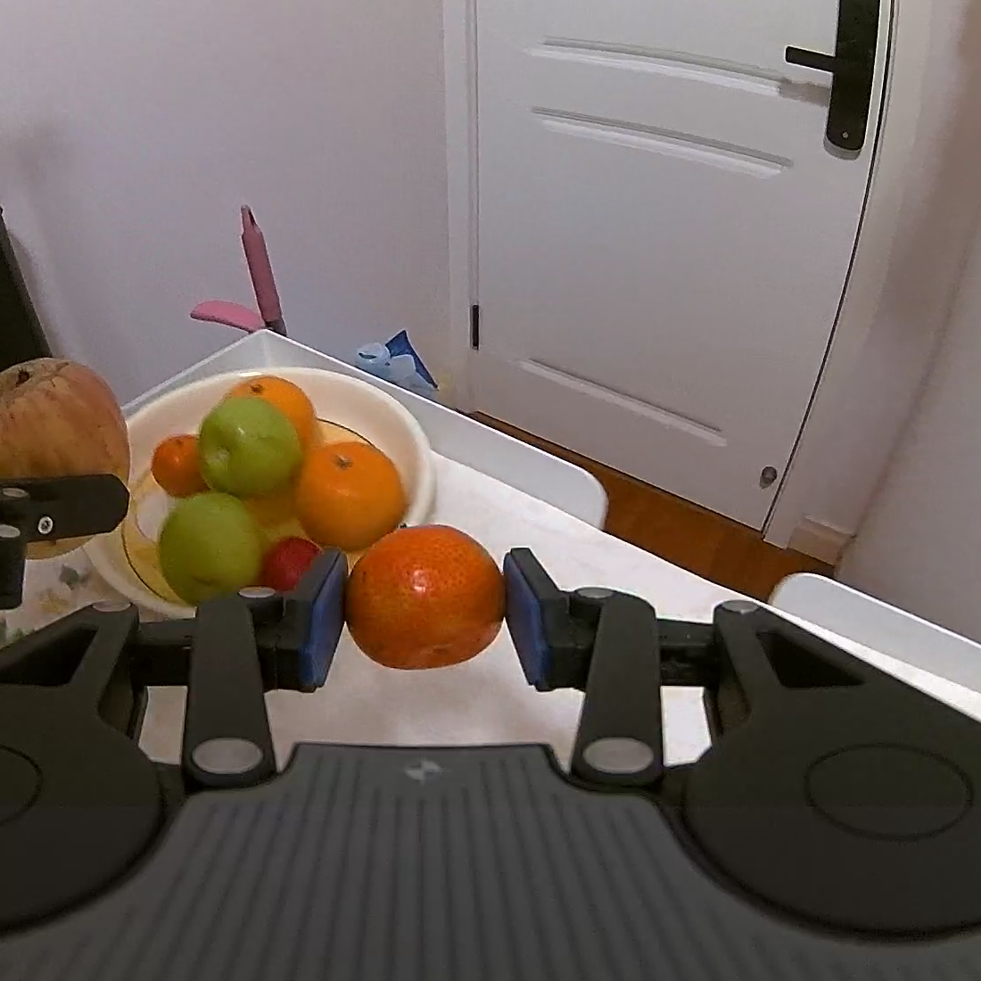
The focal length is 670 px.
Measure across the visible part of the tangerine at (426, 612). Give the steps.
True size ≈ 3.0 cm
Opposite edges: (417, 526), (432, 669)
Apparent size = √((432 − 417)² + (669 − 526)²) = 144 px
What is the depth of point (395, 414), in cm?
40.1
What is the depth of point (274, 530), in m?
0.35
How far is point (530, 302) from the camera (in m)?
1.42
